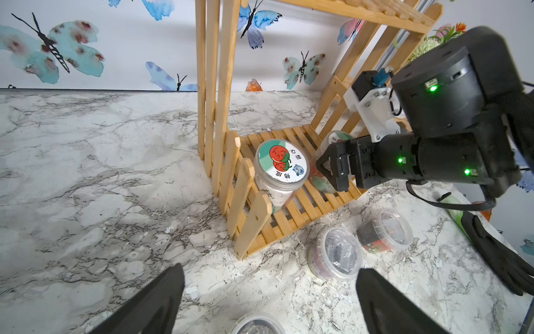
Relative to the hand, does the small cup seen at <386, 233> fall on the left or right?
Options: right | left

right

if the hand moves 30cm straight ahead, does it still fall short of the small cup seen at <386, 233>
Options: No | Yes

No

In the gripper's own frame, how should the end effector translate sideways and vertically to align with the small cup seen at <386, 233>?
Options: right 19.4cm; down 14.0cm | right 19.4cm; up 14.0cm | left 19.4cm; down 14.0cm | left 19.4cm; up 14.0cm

right 19.4cm; down 14.0cm

